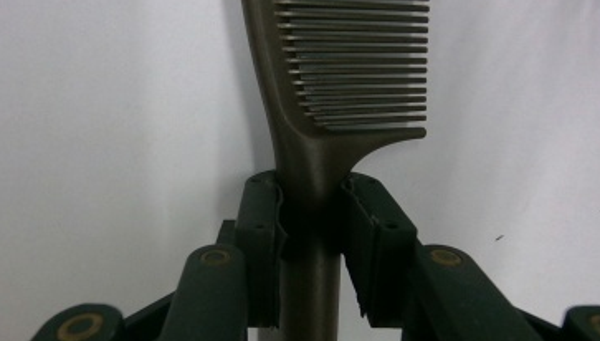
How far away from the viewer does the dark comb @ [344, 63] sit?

8.0 centimeters

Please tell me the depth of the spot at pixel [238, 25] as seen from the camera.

9.2 centimeters

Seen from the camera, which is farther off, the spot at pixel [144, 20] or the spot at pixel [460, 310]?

The spot at pixel [144, 20]

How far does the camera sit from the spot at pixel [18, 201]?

9.0 centimeters

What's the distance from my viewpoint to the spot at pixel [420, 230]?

12.4 centimeters

